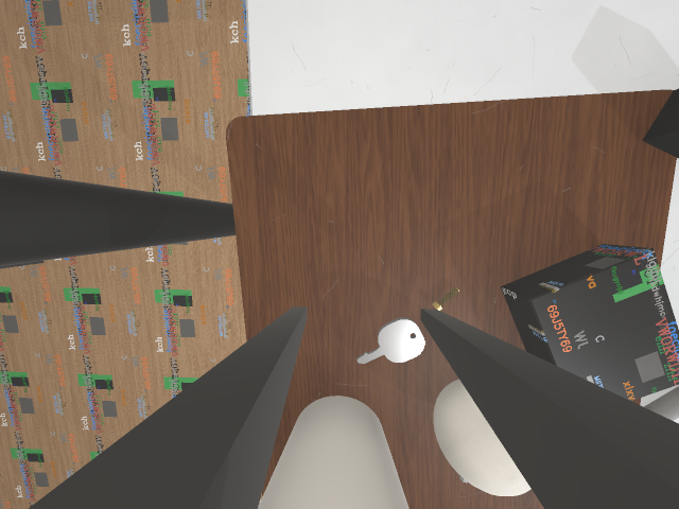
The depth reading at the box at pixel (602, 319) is 12.5cm.
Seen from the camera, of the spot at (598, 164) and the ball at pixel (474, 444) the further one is the spot at (598, 164).
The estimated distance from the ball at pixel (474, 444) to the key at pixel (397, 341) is 6.0cm.
